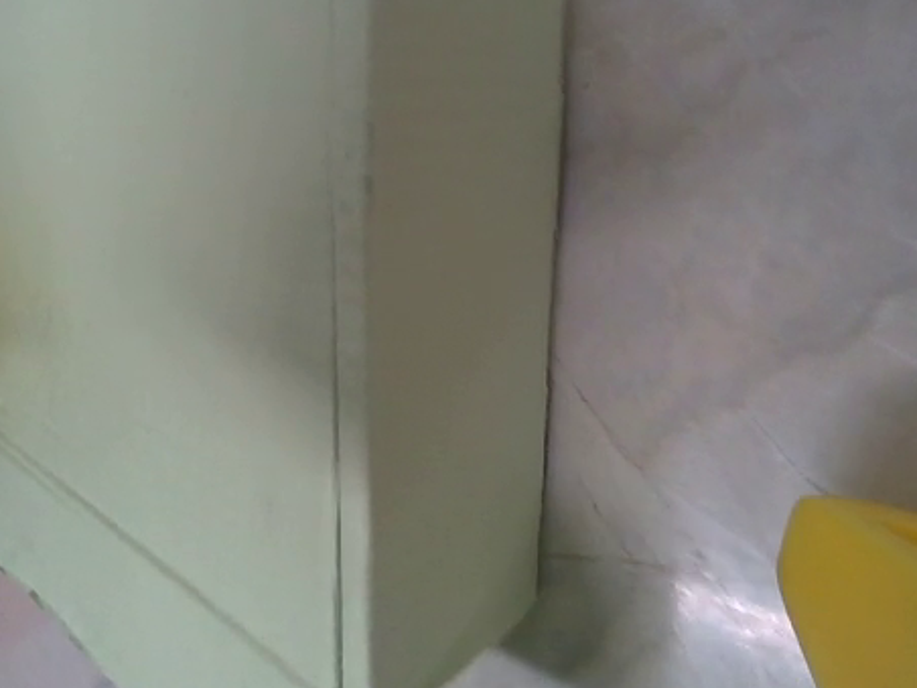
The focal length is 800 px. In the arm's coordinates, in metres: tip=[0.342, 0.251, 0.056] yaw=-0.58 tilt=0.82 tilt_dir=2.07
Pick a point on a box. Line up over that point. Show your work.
Box: at (197, 299)
Where the gripper would land: (431, 516)
Offset right in the picture ≈ -0.036 m
Offset up in the picture ≈ 0.024 m
Picture right, in the arm's axes = (cos(yaw), sin(yaw)) = (cos(-0.58), sin(-0.58)) = (0.836, -0.548)
Picture up, in the arm's axes = (-sin(yaw), cos(yaw)) = (0.548, 0.836)
Move = offset right × picture right + offset up × picture up = -0.036 × (0.836, -0.548) + 0.024 × (0.548, 0.836) = (-0.017, 0.040) m
Goal = tip + move = (0.342, 0.251) + (-0.017, 0.040) = (0.325, 0.291) m
Length of the move = √((-0.017)² + 0.040²) = 0.043 m
Lined up before the move (within 0.02 m)? 0.043 ≥ 0.02, so no
